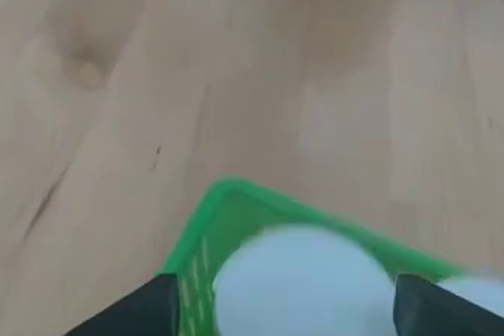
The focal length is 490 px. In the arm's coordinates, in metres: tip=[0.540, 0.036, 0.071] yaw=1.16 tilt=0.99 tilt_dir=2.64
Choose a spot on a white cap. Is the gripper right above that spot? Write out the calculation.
White cap: pixel (302, 284)
Spot straight below the gripper: (282, 316)
Offset right in the image: about 0.005 m
Offset up in the image: about 0.008 m
Image right, in the arm's axes = (cos(yaw), sin(yaw)) = (cos(1.16), sin(1.16)) = (0.399, 0.917)
Image up, in the arm's axes = (-sin(yaw), cos(yaw)) = (-0.917, 0.399)
Move = offset right * image right + offset up * image up = 0.005 * (0.399, 0.917) + 0.008 * (-0.917, 0.399) = (-0.005, 0.008) m
Goal = tip + move = (0.540, 0.036) + (-0.005, 0.008) = (0.535, 0.044) m
Distance to move = sqrt((-0.005)^2 + 0.008^2) = 0.009 m
Lined up (within 0.02 m)? 0.009 < 0.02, so yes
